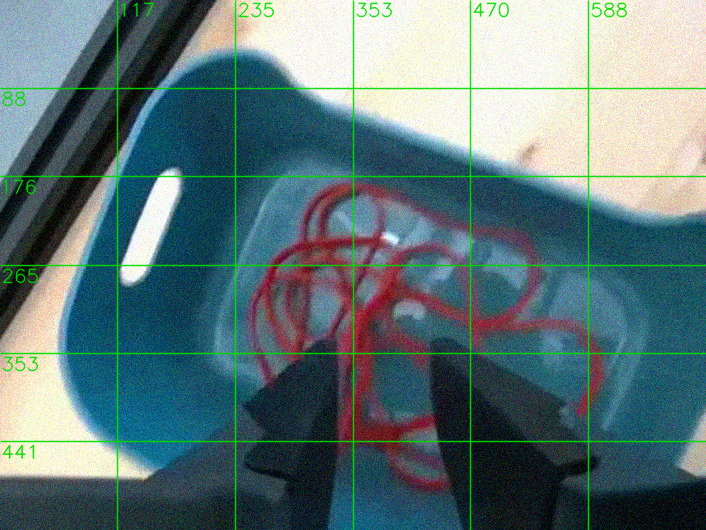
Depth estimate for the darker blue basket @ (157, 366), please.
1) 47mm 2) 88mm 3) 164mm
3
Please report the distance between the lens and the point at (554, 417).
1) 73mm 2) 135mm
1
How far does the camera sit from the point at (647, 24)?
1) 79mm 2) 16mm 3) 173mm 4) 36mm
3
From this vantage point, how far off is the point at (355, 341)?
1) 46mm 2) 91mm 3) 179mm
3
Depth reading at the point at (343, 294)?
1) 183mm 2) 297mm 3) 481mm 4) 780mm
1
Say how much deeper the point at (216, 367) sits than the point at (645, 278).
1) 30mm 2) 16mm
1
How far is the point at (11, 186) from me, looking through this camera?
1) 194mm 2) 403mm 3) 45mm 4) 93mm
1
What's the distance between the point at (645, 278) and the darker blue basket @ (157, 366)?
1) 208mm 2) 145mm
2
